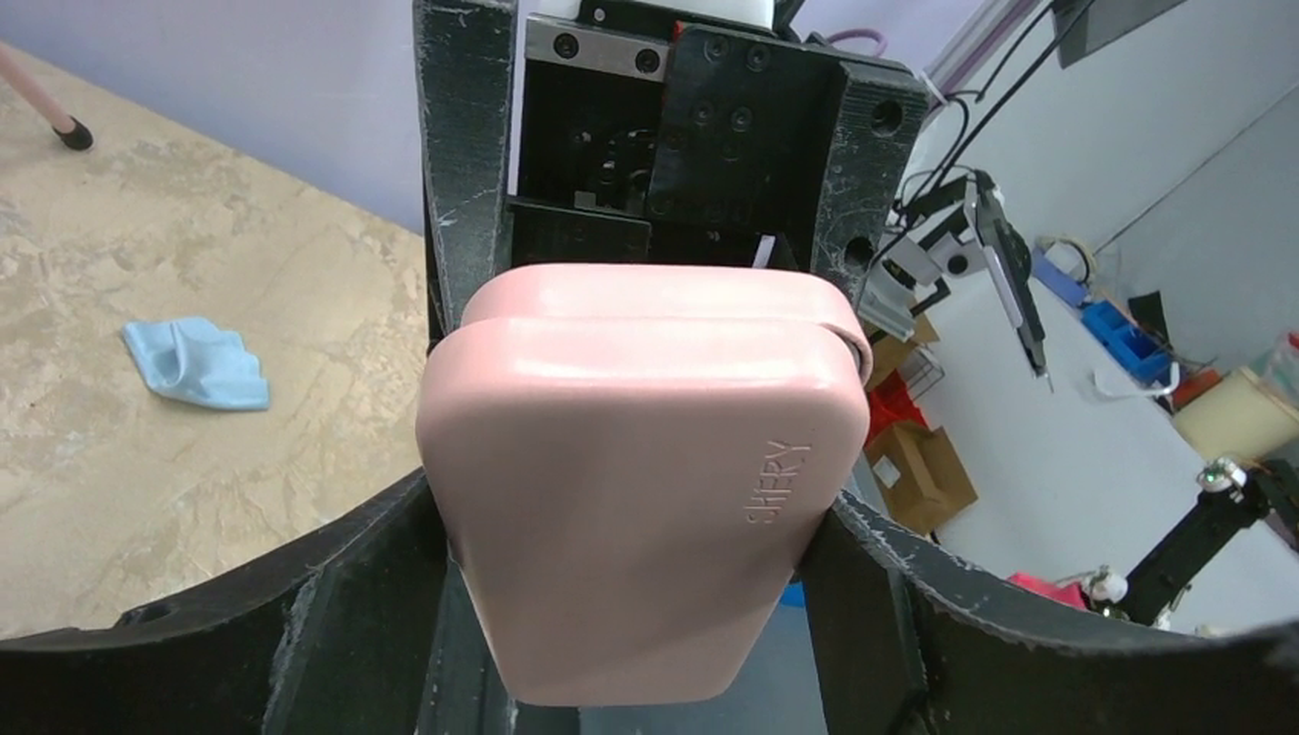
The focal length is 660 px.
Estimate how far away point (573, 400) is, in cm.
8.8
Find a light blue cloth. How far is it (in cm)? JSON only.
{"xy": [196, 363], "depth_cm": 45.6}
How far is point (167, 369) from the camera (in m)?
0.444
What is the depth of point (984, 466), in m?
2.496
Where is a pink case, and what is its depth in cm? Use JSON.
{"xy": [642, 401], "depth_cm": 8.9}
